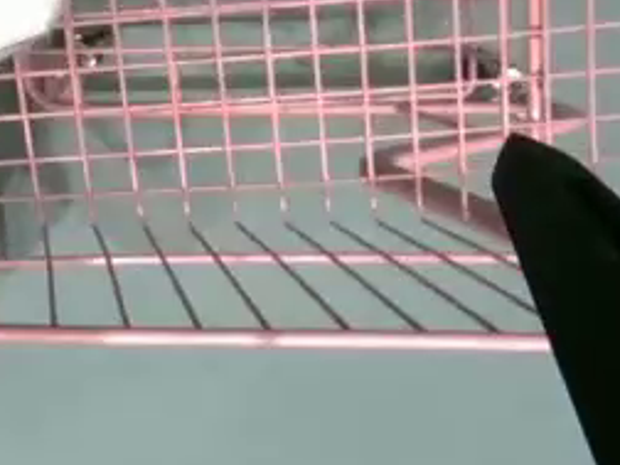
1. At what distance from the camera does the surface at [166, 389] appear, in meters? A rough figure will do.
approximately 1.02 m
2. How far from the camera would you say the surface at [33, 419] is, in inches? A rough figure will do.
approximately 39 in
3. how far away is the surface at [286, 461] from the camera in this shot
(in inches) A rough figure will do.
approximately 42 in
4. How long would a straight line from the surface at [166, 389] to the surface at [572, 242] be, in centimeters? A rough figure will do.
approximately 95 cm
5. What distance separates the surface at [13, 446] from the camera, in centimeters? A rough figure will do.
approximately 99 cm
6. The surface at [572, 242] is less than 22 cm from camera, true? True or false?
true
